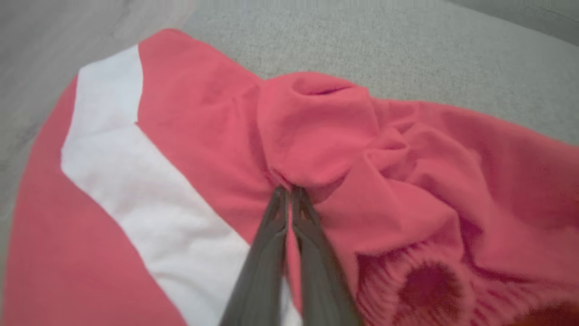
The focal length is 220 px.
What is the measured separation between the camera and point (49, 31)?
60.9cm

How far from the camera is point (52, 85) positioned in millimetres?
547
